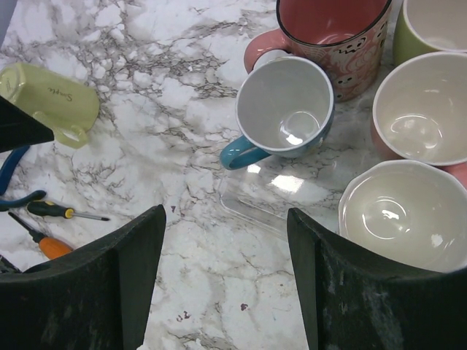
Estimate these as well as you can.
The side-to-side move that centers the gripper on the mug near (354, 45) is 9.6 cm to the right.
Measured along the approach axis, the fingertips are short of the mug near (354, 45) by 13.2 cm.
